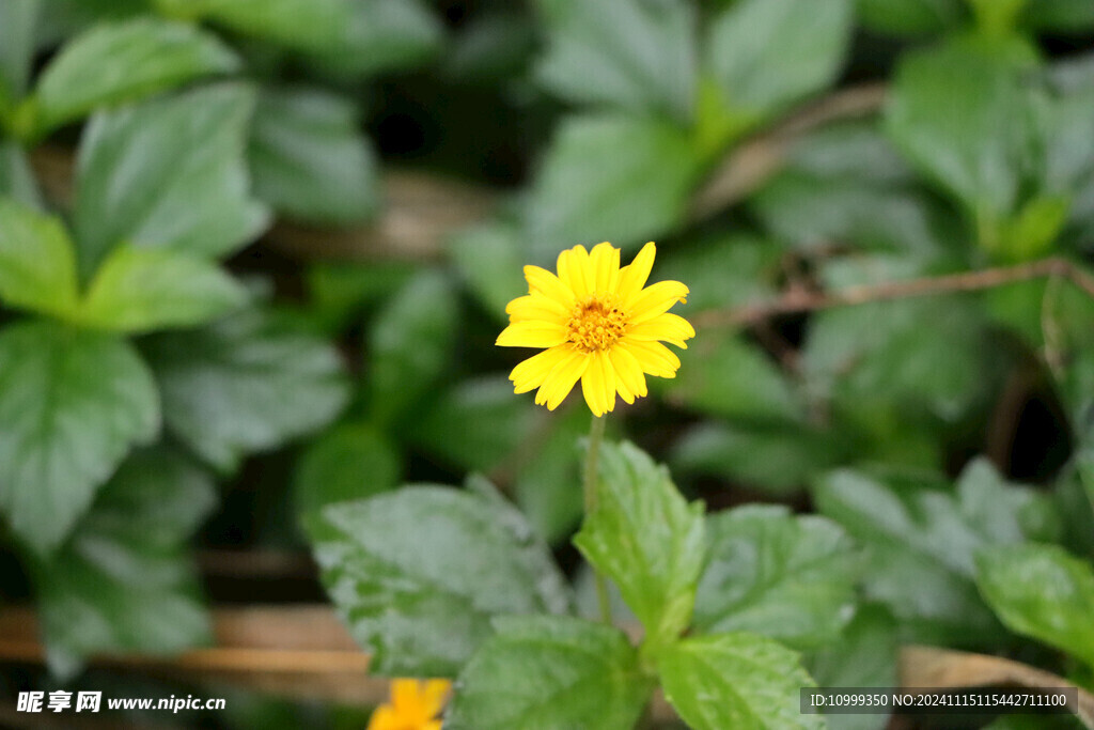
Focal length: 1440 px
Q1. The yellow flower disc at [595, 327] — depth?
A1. 18.9 cm

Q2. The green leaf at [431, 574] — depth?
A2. 21.4 cm

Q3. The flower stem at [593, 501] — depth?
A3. 19.5 cm

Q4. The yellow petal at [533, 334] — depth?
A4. 18.7 cm

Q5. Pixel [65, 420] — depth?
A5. 22.8 cm

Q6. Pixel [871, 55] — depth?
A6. 31.8 cm

